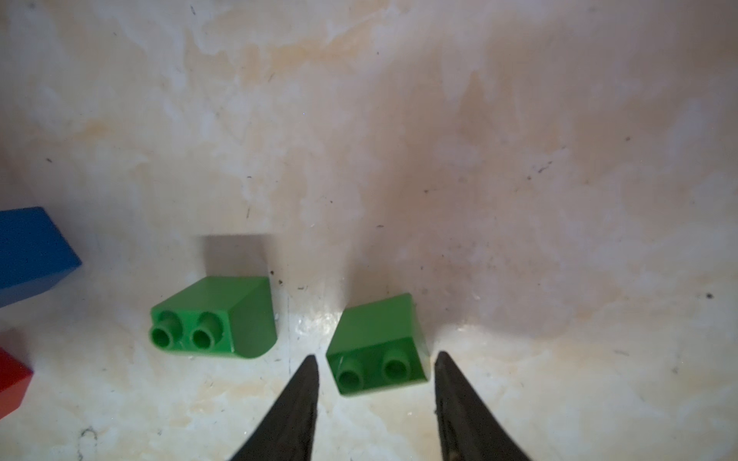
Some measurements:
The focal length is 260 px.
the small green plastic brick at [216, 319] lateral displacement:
left: 6 centimeters
